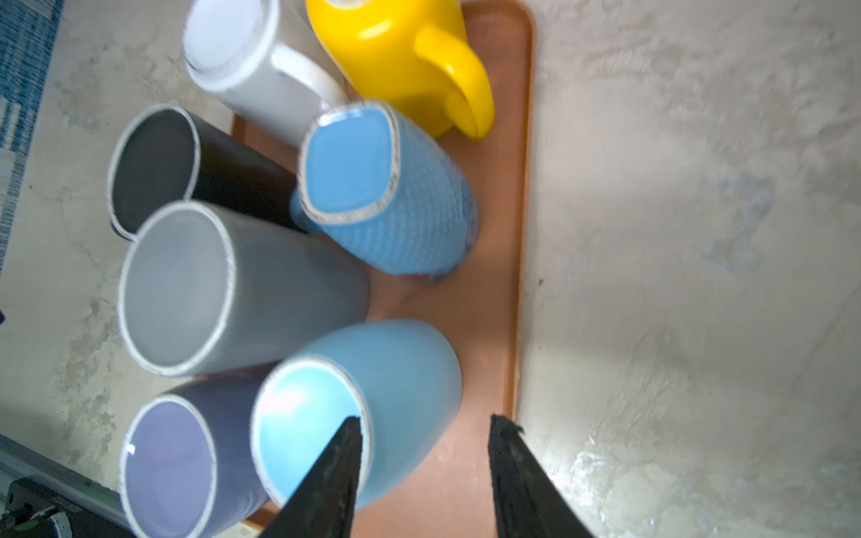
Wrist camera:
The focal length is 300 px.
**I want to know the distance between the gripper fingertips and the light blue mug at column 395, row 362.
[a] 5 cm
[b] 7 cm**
a

